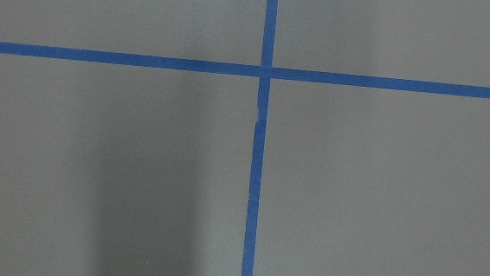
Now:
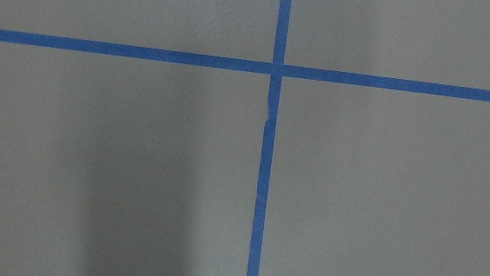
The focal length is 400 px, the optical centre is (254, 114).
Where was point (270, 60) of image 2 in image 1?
[258, 63]
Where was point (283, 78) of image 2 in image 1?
[272, 80]
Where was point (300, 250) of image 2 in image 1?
[293, 248]
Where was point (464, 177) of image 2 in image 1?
[453, 172]
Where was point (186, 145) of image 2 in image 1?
[179, 148]
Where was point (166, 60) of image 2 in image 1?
[158, 66]
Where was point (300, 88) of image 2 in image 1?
[289, 89]
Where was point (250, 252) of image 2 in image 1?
[244, 250]
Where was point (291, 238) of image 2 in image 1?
[284, 236]
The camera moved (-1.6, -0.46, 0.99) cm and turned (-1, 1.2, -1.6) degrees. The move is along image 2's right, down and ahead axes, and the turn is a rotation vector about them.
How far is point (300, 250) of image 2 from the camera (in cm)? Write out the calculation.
Same point in image 1: (293, 248)
Lens distortion: small
Without the rotation = (293, 248) rotated by (1, -1.2, 1.6) degrees = (281, 241)
Disparity in x = 281 - 300 = -19 px
Pixels from centre = 281 - 254 = 27 px
Depth = (focal length * move right - pixels from centre * move ahead) / disparity = (400 * (-1.6) - 27 * 0.99) / (-19) = (-640 - 26.73) / (-19) = -666.73 / (-19) = 35.1 cm
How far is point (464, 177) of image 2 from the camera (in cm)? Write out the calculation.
Same point in image 1: (453, 172)
Lens distortion: small
Without the rotation = (453, 172) rotated by (1, -1.2, 1.6) degrees = (441, 170)
Disparity in x = 441 - 464 = -23 px
Pixels from centre = 441 - 254 = 187 px
Depth = (focal length * move right - pixels from centre * move ahead) / disparity = (400 * (-1.6) - 187 * 0.99) / (-23) = (-640 - 185.13) / (-23) = -825.13 / (-23) = 35.9 cm
